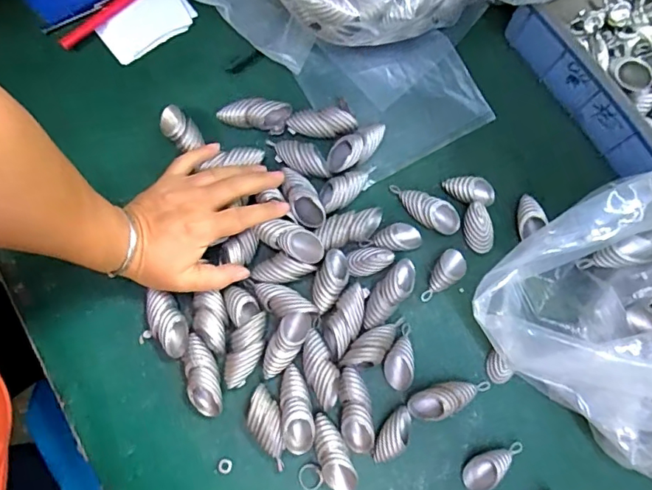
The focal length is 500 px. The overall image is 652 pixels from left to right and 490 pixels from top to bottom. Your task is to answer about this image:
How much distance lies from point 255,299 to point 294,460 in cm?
13.7

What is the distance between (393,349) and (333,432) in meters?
0.084

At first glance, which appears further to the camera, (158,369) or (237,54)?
(237,54)

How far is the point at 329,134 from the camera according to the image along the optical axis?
0.471 metres

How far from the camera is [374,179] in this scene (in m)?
0.470

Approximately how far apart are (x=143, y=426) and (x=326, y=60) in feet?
1.223

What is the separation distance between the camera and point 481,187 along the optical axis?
45.9 cm

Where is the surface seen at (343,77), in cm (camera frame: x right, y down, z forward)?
(1.7, -16.6, 49.5)

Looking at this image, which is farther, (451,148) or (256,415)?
(451,148)

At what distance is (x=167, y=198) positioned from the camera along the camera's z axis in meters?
0.410

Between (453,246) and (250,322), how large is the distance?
0.638ft

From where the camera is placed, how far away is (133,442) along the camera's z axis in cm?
41.7

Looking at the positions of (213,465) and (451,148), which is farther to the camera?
(451,148)

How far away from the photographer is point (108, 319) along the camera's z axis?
1.438 ft

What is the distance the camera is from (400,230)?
45.2 centimetres

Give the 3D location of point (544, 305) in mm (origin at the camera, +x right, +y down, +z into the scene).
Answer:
(167, 46, 381)

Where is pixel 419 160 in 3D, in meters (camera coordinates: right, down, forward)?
(0.090, -0.081, 0.481)

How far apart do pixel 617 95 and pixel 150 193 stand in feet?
1.345

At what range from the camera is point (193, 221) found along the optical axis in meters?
0.404

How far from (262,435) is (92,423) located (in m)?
0.149

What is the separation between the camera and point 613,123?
44.4 cm
